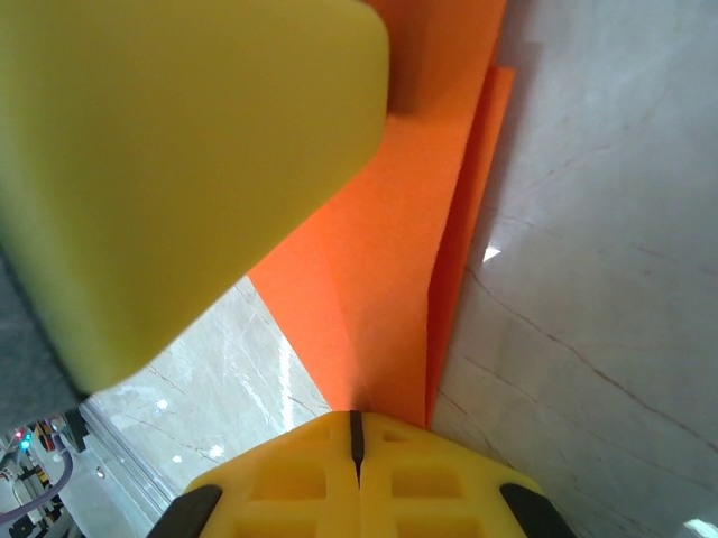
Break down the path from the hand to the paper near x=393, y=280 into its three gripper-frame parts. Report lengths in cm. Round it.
right 0cm, up 4cm, back 1cm
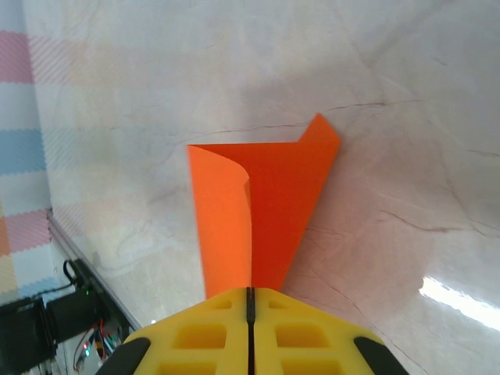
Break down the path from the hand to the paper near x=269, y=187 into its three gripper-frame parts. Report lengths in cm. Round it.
right 1cm, up 2cm, forward 5cm
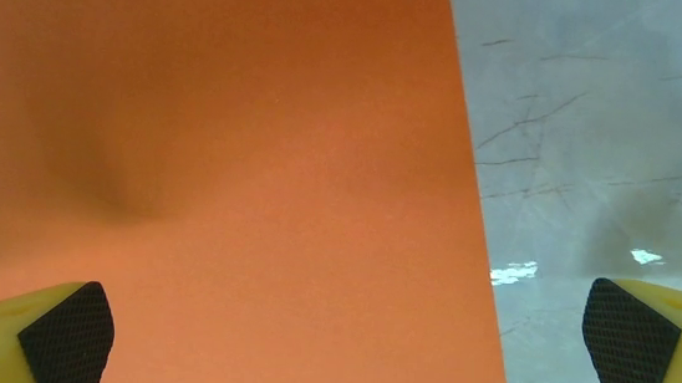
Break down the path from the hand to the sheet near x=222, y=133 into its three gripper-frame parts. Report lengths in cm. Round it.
left 2cm, up 3cm, forward 1cm
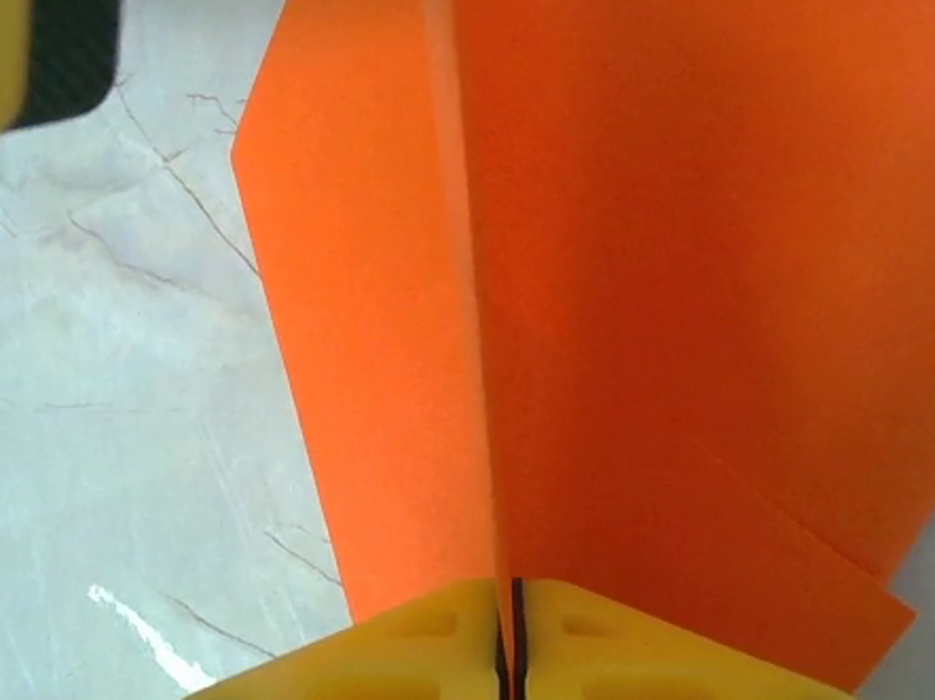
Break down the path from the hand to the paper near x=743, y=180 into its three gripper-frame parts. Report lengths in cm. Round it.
right 2cm, up 5cm, forward 1cm
